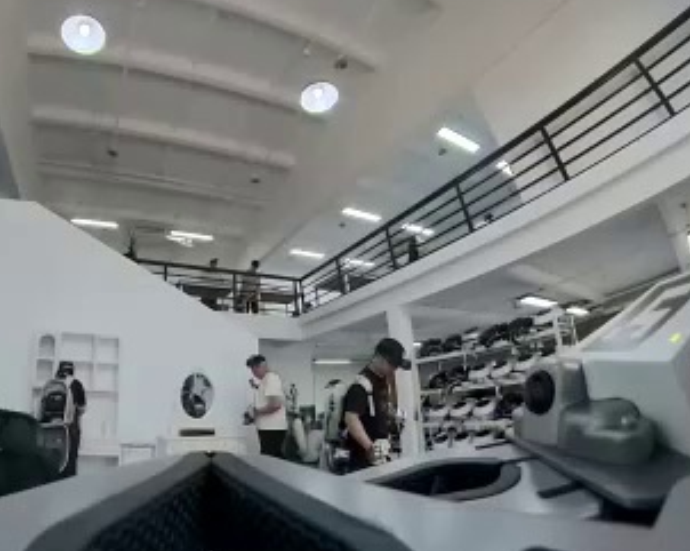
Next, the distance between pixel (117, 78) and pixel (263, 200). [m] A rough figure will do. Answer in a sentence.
The distance separating pixel (117, 78) and pixel (263, 200) is roughly 4.37 m.
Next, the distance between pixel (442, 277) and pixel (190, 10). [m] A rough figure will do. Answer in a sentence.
The distance separating pixel (442, 277) and pixel (190, 10) is roughly 4.95 m.
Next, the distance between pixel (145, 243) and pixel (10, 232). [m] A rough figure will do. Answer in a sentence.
The distance separating pixel (145, 243) and pixel (10, 232) is roughly 5.37 m.
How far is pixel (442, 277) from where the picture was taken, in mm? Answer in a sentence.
The distance from the camera to pixel (442, 277) is 4620 mm.
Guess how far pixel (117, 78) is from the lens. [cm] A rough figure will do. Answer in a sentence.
Measured from the camera, pixel (117, 78) is 434 cm away.
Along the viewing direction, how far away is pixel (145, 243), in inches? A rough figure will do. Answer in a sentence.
The distance between the lens and pixel (145, 243) is 312 in.
